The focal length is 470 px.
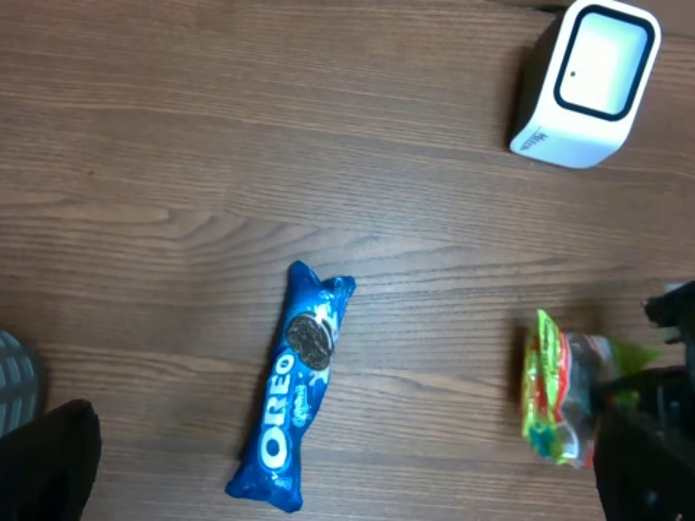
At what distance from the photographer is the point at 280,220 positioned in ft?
1.39

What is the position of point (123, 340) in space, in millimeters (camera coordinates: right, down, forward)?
(-190, 68, 394)

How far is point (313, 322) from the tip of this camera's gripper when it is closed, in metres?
0.29

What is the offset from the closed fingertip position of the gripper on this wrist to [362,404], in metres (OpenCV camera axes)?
(0.016, 0.094, 0.321)

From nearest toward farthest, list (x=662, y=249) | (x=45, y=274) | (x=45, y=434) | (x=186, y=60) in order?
(x=45, y=434)
(x=45, y=274)
(x=186, y=60)
(x=662, y=249)

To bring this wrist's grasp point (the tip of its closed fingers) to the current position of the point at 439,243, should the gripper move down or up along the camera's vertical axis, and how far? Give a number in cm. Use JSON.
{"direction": "up", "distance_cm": 5.0}

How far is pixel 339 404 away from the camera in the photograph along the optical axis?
414mm

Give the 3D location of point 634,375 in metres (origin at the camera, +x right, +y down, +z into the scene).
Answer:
(0.227, 0.091, 0.370)

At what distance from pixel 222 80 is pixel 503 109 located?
27.3 centimetres

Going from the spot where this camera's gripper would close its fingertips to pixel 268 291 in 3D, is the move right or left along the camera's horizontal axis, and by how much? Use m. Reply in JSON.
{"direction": "left", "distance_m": 0.068}

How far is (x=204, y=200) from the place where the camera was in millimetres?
417

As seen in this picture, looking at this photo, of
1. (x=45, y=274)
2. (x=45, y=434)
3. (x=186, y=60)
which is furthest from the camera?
(x=186, y=60)

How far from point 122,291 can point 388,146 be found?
0.27 metres

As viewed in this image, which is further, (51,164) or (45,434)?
(51,164)

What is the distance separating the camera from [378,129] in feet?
1.47

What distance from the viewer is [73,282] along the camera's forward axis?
1.292ft

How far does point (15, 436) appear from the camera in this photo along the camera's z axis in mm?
74

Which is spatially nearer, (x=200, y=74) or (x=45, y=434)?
(x=45, y=434)

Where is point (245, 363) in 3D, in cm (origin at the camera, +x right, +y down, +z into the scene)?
(-8.9, 9.0, 40.6)

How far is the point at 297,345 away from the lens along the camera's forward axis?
1.250 feet

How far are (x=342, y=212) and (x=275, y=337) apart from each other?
0.13m

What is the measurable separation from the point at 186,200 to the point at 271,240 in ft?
0.27

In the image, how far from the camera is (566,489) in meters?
0.43

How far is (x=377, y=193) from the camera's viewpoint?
0.44 metres

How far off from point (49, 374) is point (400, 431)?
30.2cm

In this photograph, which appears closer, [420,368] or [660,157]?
[420,368]

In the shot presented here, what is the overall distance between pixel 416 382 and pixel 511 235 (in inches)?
6.61
